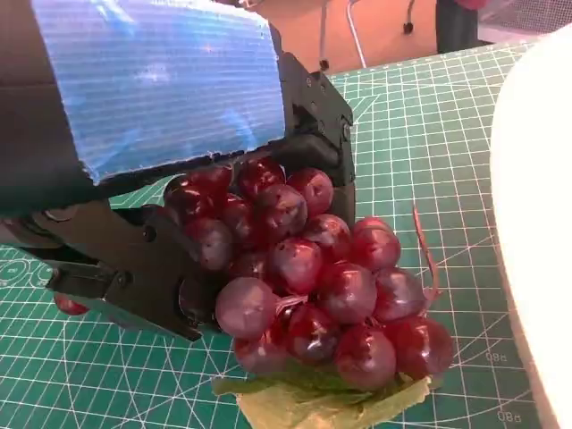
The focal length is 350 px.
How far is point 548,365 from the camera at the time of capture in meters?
0.064

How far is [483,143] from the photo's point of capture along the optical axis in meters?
0.186

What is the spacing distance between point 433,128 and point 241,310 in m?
0.166

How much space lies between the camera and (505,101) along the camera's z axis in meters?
0.101

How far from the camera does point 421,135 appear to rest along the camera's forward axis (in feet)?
0.665

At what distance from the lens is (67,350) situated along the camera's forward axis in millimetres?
169

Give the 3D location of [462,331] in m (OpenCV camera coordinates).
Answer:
(0.064, 0.041, 0.126)

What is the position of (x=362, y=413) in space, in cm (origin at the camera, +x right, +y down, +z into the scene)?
(2.2, 5.7, 10.1)

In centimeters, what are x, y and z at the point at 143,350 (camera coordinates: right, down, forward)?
(-6.3, 6.0, 15.6)

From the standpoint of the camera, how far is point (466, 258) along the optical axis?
14.5 cm

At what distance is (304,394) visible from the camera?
108 mm

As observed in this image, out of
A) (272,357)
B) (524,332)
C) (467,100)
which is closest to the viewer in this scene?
(524,332)

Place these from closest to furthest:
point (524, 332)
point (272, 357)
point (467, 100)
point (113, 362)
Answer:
1. point (524, 332)
2. point (272, 357)
3. point (113, 362)
4. point (467, 100)

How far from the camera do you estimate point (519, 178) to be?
3.44 inches

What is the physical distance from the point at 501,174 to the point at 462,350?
68 millimetres

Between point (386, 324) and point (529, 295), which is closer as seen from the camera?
point (529, 295)

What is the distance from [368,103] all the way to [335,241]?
159 mm

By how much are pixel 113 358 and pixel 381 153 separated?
0.173 meters

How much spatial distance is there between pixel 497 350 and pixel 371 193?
91mm

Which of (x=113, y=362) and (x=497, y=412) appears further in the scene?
(x=113, y=362)

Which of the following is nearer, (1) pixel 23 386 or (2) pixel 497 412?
(2) pixel 497 412

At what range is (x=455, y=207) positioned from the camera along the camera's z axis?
163 mm

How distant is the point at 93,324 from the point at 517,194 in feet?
0.613
